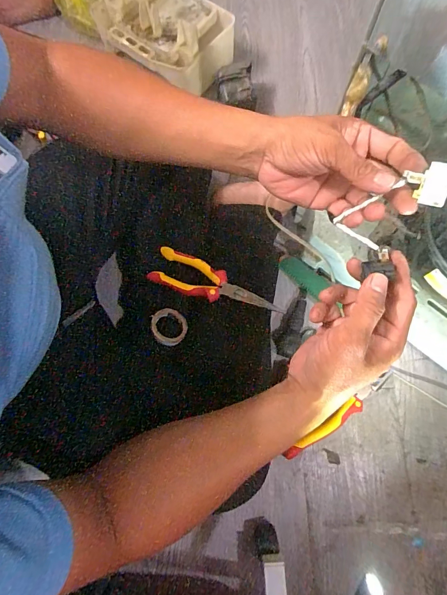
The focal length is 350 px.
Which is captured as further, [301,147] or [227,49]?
[227,49]

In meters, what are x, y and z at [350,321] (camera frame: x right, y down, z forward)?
(0.101, 0.019, 0.283)

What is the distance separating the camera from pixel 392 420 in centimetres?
53.4

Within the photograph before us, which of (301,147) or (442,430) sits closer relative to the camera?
(301,147)

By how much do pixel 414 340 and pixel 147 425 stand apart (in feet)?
1.341

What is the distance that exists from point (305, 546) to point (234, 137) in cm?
51.0

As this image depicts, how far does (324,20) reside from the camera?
0.796 metres

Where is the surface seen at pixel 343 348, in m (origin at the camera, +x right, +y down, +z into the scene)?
(0.095, 0.040, 0.278)

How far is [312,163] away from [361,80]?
0.426ft

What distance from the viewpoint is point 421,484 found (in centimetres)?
51.1

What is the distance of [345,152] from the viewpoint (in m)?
0.288

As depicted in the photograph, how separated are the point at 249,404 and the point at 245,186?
1.198ft

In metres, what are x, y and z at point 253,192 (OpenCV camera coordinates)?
(0.049, -0.168, 0.564)

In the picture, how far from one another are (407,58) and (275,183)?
0.517 feet

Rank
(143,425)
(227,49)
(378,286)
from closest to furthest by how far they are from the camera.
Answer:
(378,286) < (143,425) < (227,49)

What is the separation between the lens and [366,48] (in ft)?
1.096

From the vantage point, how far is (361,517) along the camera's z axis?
1.628 feet

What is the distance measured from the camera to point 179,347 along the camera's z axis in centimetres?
48.9

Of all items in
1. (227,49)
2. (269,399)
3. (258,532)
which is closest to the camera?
(269,399)

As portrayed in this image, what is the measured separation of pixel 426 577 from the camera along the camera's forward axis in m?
0.472

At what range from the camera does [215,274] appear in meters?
0.499

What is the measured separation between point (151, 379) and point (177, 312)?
10.1 cm

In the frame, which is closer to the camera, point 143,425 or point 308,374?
point 308,374
